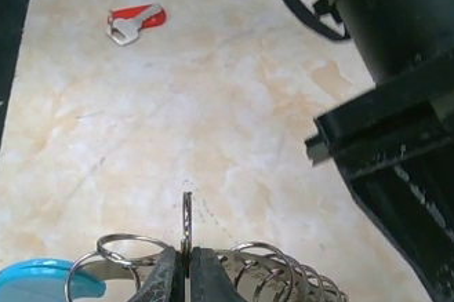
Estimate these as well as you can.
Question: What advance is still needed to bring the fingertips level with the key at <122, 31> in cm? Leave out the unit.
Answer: 29.3

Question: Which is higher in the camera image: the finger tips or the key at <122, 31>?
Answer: the key at <122, 31>

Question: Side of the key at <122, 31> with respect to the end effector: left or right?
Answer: left

